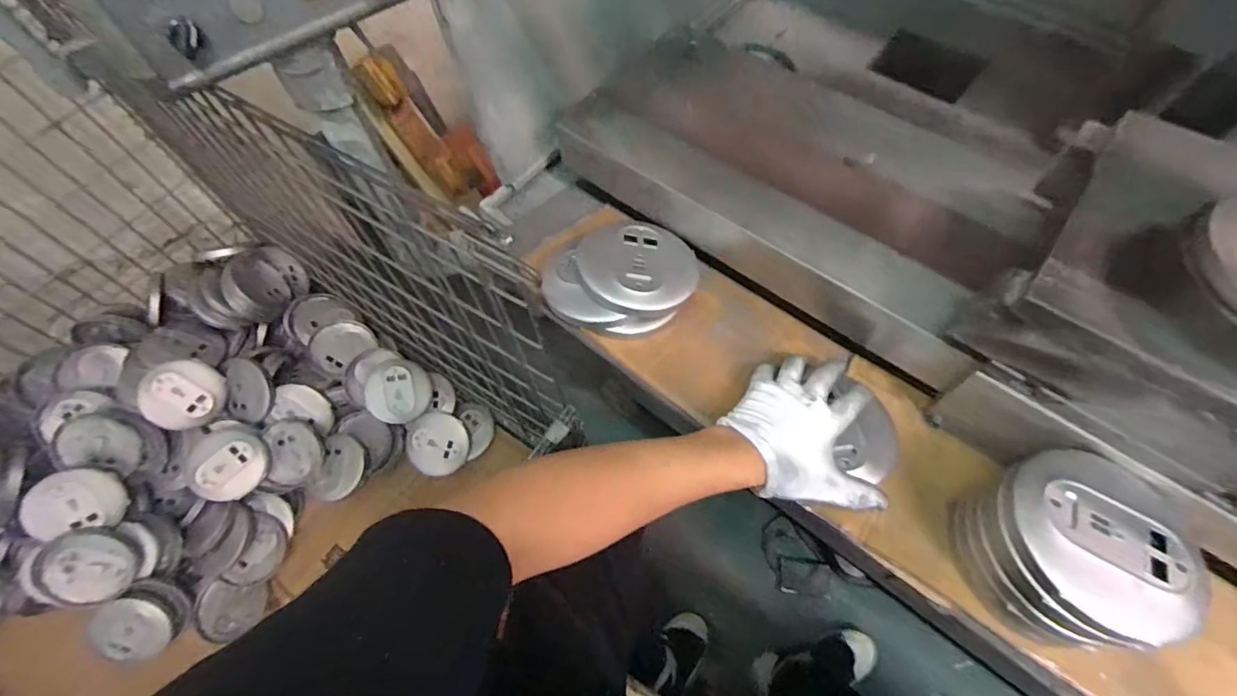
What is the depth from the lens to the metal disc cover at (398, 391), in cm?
114.2
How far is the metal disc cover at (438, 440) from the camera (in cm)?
113.1
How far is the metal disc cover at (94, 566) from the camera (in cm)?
89.8
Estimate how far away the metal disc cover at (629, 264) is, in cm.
58.6
